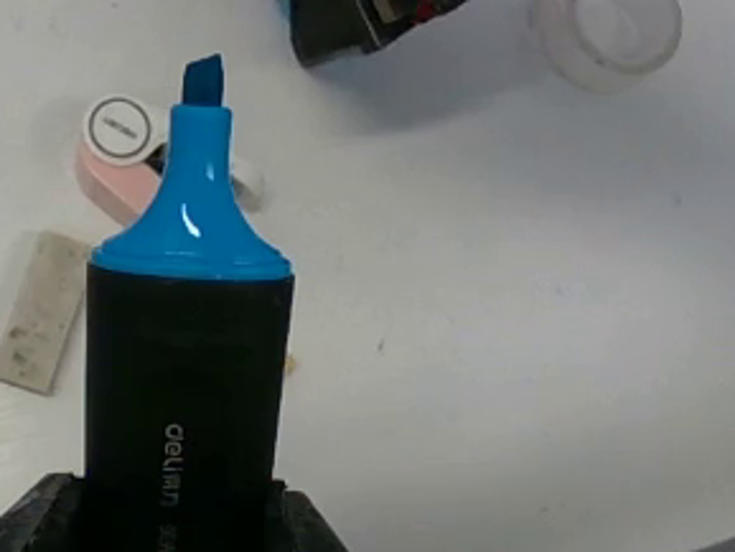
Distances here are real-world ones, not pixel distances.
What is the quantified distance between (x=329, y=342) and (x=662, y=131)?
0.174 m

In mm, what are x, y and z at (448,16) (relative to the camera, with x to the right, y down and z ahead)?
(31, -103, 424)

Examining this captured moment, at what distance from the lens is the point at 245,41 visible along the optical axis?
1.279 ft

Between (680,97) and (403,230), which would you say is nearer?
(403,230)

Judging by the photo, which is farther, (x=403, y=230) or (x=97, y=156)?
(x=403, y=230)

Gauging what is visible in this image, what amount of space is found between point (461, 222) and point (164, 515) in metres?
0.281

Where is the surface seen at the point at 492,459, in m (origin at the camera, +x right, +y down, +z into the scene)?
(0.047, 0.070, 0.385)

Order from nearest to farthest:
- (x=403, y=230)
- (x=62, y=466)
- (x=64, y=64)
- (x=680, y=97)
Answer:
(x=62, y=466)
(x=64, y=64)
(x=403, y=230)
(x=680, y=97)

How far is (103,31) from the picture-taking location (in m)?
0.371

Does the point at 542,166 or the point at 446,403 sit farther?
the point at 542,166

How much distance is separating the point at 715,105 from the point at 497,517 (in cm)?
20.3

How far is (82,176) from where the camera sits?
0.345m

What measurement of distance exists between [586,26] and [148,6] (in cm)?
17.9

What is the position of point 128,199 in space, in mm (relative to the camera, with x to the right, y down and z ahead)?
(-81, -26, 337)

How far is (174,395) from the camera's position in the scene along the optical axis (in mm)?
131

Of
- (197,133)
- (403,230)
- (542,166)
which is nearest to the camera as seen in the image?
(197,133)

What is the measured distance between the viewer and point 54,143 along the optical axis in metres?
0.355

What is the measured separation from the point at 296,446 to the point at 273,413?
0.224 meters

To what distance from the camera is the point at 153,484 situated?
134 millimetres

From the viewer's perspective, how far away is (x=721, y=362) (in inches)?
16.91

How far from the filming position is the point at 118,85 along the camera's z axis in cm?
36.8

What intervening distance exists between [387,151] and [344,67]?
0.037 meters

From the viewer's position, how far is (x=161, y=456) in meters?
0.133
